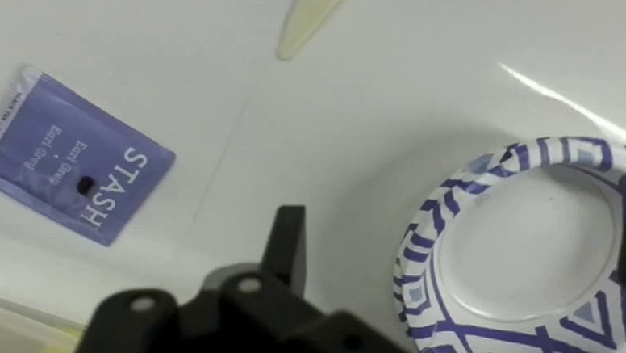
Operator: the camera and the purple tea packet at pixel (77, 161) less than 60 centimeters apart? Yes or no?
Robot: Yes.
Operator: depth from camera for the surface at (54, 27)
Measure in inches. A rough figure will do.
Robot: Looks like 11 inches.
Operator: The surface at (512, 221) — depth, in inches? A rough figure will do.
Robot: 13 inches, roughly.
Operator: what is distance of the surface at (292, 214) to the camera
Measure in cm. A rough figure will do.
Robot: The surface at (292, 214) sits about 15 centimeters away.
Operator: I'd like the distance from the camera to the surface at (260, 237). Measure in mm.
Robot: The surface at (260, 237) sits about 325 millimeters away.
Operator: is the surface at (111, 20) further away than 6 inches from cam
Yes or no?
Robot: Yes.
